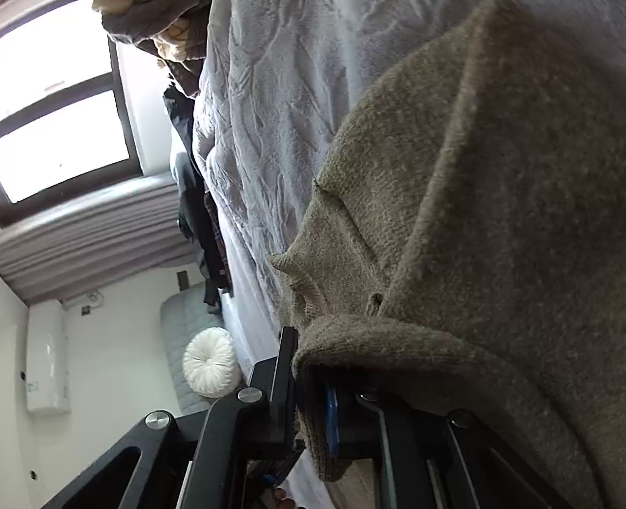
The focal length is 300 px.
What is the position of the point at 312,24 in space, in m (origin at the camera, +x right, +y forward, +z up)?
(0.000, 0.096, 0.093)

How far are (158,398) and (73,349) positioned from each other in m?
0.878

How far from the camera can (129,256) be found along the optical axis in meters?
1.971

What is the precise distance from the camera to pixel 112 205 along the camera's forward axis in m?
1.598

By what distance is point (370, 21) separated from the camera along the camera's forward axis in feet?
0.228

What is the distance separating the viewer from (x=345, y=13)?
0.077 meters

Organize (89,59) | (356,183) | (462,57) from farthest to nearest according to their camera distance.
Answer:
(89,59)
(356,183)
(462,57)

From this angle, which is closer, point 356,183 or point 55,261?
point 356,183

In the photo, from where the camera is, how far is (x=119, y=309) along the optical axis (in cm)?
194.5

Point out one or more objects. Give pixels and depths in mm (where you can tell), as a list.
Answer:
- white round cushion [210,361]: 1413 mm
- embossed quilt [312,49]: 104 mm
- window [43,121]

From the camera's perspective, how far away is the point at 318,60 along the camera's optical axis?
0.343 ft

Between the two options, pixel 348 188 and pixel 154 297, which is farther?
pixel 154 297

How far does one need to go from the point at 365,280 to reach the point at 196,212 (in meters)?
0.677

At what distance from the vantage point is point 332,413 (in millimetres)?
75

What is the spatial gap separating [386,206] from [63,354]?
254.6 centimetres

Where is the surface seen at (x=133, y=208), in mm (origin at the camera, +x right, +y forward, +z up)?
(-1167, 1693, 306)

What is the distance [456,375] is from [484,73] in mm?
73

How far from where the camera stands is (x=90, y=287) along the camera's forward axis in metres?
1.962
